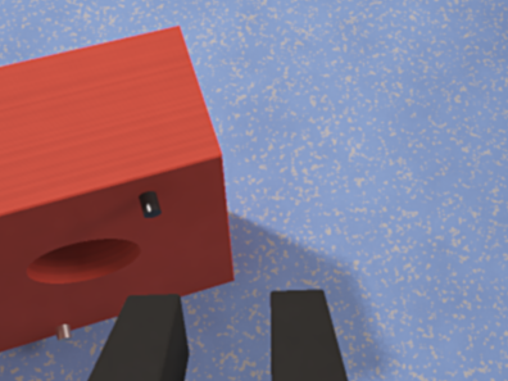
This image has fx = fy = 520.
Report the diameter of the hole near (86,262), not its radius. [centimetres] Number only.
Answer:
4
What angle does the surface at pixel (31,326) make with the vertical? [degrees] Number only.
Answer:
0
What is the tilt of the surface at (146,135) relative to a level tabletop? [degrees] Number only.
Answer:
0
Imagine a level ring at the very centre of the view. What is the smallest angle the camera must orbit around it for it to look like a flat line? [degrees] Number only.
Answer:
65
